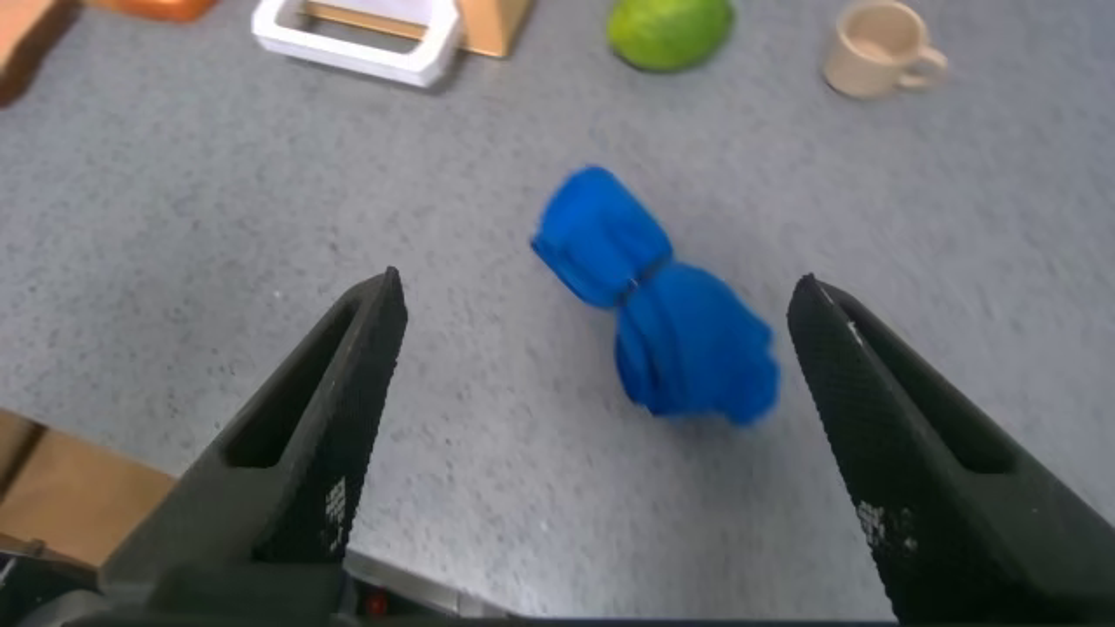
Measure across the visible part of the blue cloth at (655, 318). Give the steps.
Real span ≈ 16.6 cm
Endpoints: (546, 209), (755, 417)
Span in pixels = √((755 - 546)² + (417 - 209)²) = 295 px
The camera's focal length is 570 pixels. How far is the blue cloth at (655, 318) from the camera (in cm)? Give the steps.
Depth = focal length · real span / span in pixels = 570 · 16.6 / 295 = 32.1 cm
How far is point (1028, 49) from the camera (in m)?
0.402
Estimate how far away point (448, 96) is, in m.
0.423
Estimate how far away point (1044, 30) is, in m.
0.406
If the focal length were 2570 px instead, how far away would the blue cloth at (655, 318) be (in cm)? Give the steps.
Depth = focal length · real span / span in pixels = 2570 · 16.6 / 295 = 144.6 cm
